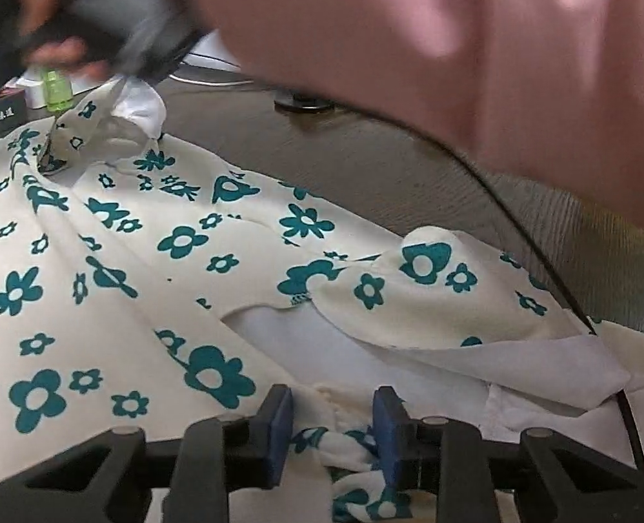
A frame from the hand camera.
[INFO] distance camera to the spot at pixel (517, 198): 29 cm
[INFO] depth at the spot at pixel (270, 471): 10 cm
[INFO] straight-line distance the spot at pixel (118, 369) to the spot at pixel (254, 177): 16 cm
[INFO] Euclidean distance the spot at pixel (270, 471) to the spot at pixel (517, 198): 26 cm
[INFO] the spot at pixel (254, 177) observed depth: 28 cm
[INFO] the spot at pixel (310, 232) vs the spot at pixel (562, 501) depth delta: 17 cm
[INFO] the spot at pixel (118, 369) depth value: 16 cm
[INFO] the spot at pixel (204, 235) observed depth: 24 cm
